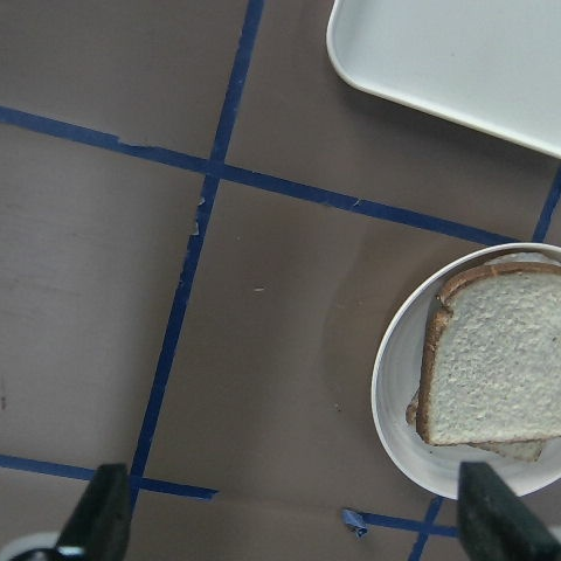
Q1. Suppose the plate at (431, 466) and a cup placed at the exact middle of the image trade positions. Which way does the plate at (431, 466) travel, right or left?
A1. left

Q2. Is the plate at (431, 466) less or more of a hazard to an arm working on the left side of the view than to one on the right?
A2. less

